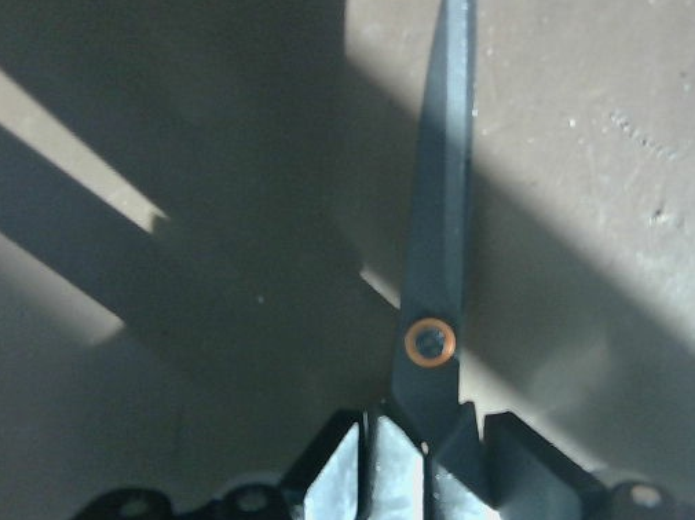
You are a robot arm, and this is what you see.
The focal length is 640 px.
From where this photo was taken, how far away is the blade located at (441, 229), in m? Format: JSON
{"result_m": 0.139}
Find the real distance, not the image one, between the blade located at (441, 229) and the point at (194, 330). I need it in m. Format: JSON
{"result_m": 0.062}
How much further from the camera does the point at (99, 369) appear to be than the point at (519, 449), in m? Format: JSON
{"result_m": 0.033}
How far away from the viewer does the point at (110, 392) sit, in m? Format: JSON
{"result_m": 0.155}
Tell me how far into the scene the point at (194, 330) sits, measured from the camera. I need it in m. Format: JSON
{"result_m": 0.151}
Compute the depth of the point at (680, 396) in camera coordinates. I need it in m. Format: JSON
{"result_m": 0.143}
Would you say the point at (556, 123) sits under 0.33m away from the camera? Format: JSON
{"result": true}
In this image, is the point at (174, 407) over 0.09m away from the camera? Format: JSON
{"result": true}
